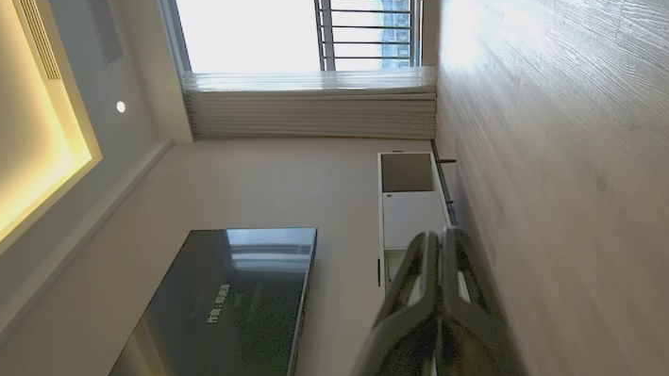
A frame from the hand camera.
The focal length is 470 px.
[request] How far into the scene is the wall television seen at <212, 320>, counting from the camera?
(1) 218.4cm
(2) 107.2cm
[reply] (1)
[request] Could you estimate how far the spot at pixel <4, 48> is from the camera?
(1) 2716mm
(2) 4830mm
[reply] (1)
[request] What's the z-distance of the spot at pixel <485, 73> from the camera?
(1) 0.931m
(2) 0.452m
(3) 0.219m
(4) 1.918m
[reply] (4)
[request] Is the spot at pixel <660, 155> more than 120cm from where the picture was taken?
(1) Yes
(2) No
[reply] (2)
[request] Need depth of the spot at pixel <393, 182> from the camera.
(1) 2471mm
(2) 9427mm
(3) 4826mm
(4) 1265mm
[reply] (1)
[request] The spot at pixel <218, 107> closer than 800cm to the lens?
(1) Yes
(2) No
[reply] (1)
